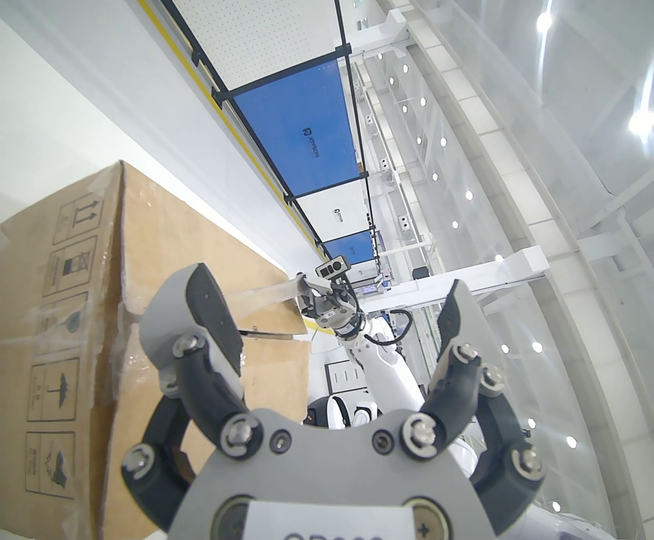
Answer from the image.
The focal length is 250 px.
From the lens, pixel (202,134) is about 1.70m away.
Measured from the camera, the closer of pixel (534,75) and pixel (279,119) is pixel (279,119).
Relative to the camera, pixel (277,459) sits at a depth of 0.06m.
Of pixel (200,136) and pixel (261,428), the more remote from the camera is pixel (200,136).
